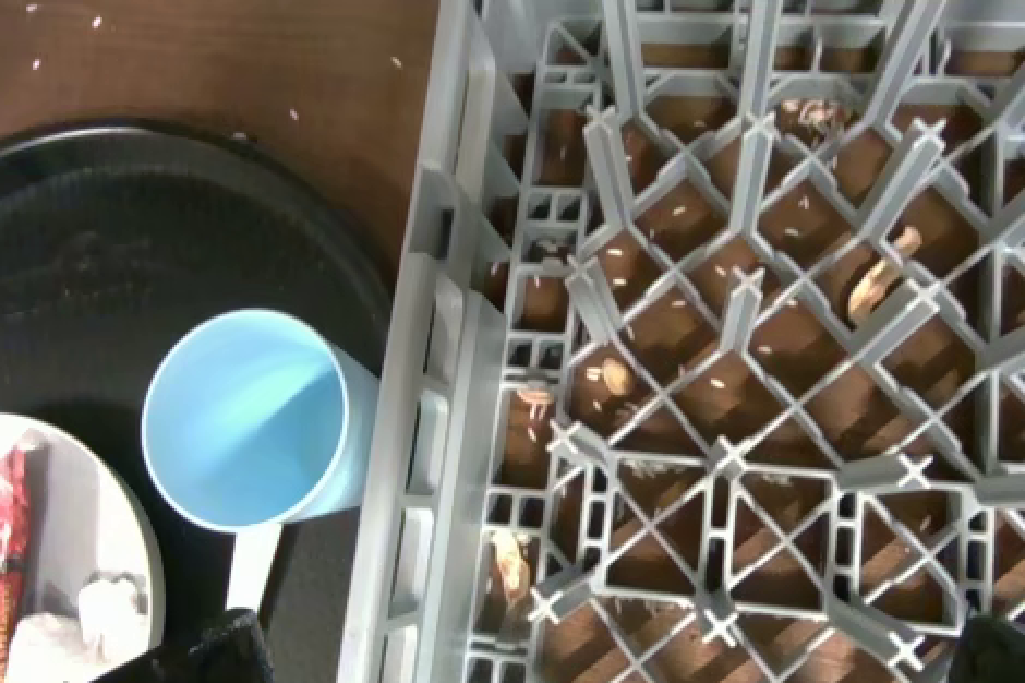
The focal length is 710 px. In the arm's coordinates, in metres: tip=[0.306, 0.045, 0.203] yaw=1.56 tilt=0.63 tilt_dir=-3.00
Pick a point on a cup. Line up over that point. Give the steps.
Cup: pixel (260, 396)
Where the gripper would land: (655, 569)
Gap right in the picture ≈ -0.161 m
Gap up in the picture ≈ 0.069 m
Picture right, in the arm's axes = (cos(yaw), sin(yaw)) = (cos(1.56), sin(1.56)) = (0.011, 1.000)
Picture up, in the arm's axes = (-sin(yaw), cos(yaw)) = (-1.000, 0.011)
Move = gap right * picture right + gap up * picture up = -0.161 * (0.011, 1.000) + 0.069 * (-1.000, 0.011) = (-0.071, -0.160) m
Target = tip + move = (0.306, 0.045) + (-0.071, -0.160) = (0.235, -0.115) m
Distance to move = sqrt((-0.071)^2 + (-0.160)^2) = 0.175 m
Lined up before moving (within 0.02 m)? 0.175 >= 0.02, so no
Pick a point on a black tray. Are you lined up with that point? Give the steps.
Black tray: pixel (105, 230)
Where the gripper would land: (655, 569)
Gap right in the picture ≈ -0.279 m
Gap up in the picture ≈ 0.164 m
Picture right, in the arm's axes = (cos(yaw), sin(yaw)) = (cos(1.56), sin(1.56)) = (0.011, 1.000)
Picture up, in the arm's axes = (-sin(yaw), cos(yaw)) = (-1.000, 0.011)
Move = gap right * picture right + gap up * picture up = -0.279 * (0.011, 1.000) + 0.164 * (-1.000, 0.011) = (-0.167, -0.277) m
Target = tip + move = (0.306, 0.045) + (-0.167, -0.277) = (0.139, -0.232) m
Distance to move = sqrt((-0.167)^2 + (-0.277)^2) = 0.323 m
Lined up (within 0.02 m)? 0.323 >= 0.02, so no
